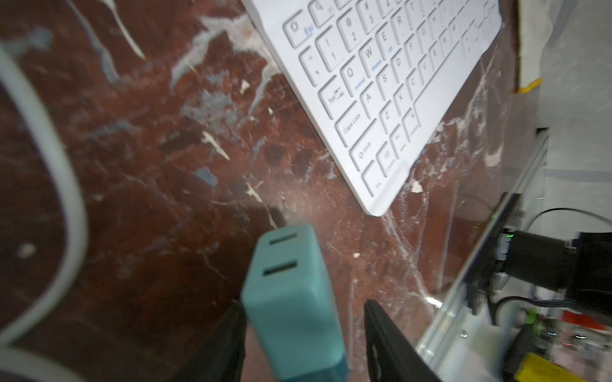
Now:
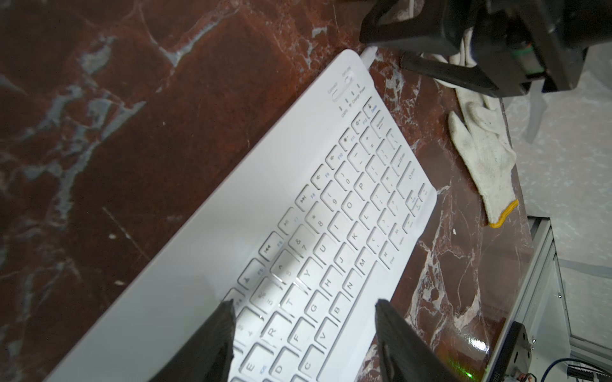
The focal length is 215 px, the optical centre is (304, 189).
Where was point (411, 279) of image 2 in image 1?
[470, 88]
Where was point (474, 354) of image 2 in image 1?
[489, 198]
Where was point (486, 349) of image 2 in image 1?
[496, 200]
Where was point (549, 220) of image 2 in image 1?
[547, 129]
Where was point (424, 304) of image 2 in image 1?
[473, 120]
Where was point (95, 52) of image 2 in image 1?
out of view
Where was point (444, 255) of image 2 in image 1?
[491, 89]
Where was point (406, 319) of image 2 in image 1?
[462, 122]
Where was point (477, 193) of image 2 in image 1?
[517, 54]
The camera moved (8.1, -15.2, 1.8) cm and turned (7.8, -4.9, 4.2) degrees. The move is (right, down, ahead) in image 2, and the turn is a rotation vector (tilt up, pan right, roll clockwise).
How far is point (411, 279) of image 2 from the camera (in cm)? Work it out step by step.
Same point in image 1: (470, 88)
Lens distortion: small, but non-square pixels can throw off triangulation
Depth by eye ≈ 19.0 cm
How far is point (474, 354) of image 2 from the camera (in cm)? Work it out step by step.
Same point in image 1: (489, 198)
Lens distortion: small, but non-square pixels can throw off triangulation
Depth by eye ≈ 24.8 cm
